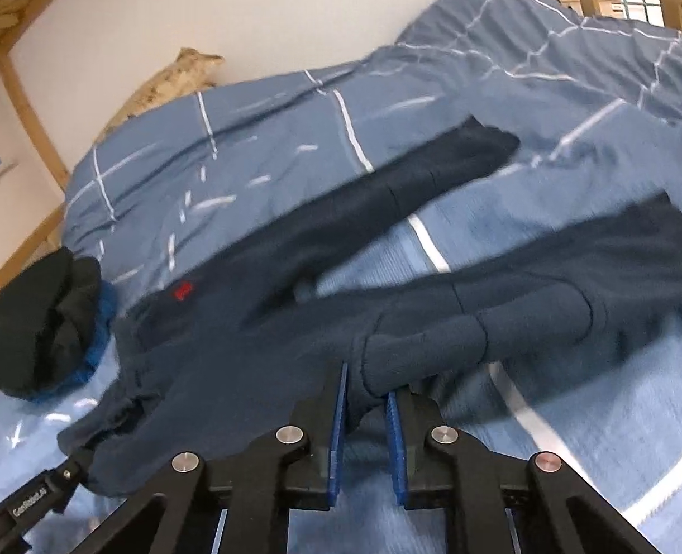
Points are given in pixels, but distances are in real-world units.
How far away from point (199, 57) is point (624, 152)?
3.271 ft

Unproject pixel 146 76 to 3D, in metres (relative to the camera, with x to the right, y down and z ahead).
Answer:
(-0.744, -0.740, 0.977)

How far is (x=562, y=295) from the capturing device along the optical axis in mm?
118

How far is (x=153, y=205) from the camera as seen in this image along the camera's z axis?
0.700m

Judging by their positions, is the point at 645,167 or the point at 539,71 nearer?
the point at 645,167

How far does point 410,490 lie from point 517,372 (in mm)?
87

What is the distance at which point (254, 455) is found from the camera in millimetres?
69

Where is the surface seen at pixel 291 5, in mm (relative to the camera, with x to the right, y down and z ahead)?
(-193, -950, 923)

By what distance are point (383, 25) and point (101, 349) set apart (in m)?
1.268

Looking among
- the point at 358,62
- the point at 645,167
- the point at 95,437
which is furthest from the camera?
the point at 358,62

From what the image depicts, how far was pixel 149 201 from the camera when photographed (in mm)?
741

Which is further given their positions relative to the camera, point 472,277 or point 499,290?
point 472,277

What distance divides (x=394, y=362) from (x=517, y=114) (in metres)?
0.390

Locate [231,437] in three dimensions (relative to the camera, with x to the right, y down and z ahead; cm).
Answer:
(-6.7, 9.6, 18.3)

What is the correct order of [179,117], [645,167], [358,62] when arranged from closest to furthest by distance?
[645,167] < [179,117] < [358,62]

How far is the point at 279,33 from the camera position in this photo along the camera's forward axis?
0.980 meters

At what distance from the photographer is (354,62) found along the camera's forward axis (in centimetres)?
95.6

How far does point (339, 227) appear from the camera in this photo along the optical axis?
28.7cm

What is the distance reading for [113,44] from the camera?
34.11 inches

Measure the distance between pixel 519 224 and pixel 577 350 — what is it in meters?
0.130

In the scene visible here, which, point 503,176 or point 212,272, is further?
point 212,272

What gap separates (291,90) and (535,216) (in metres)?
0.874

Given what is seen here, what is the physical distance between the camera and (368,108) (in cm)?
54.6
